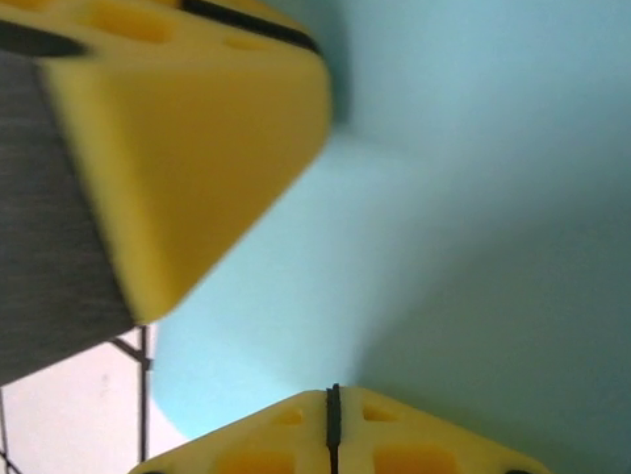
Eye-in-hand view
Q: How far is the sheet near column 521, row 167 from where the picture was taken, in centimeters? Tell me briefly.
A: From the viewpoint of this photo, the sheet near column 521, row 167 is 7.1cm away.
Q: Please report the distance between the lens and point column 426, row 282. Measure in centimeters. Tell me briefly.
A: Relative to the camera, point column 426, row 282 sits at a depth of 8.4cm.
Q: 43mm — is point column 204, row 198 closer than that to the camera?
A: no
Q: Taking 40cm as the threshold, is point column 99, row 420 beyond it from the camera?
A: no
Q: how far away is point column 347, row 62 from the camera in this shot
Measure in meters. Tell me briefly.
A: The camera is separated from point column 347, row 62 by 0.085m.
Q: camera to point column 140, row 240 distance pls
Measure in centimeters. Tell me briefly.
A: In camera coordinates, point column 140, row 240 has a depth of 5.8cm.
